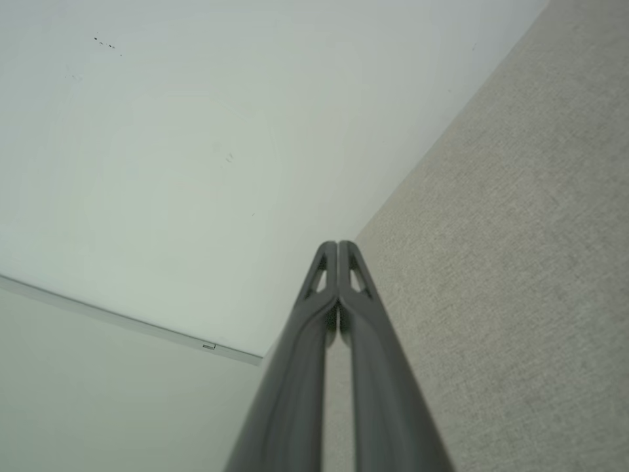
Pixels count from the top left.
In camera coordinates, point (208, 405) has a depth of 97 centimeters.
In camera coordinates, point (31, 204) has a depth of 78 centimeters.
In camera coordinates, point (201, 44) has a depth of 53 centimeters.
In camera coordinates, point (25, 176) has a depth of 73 centimeters.
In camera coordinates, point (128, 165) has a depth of 68 centimeters.
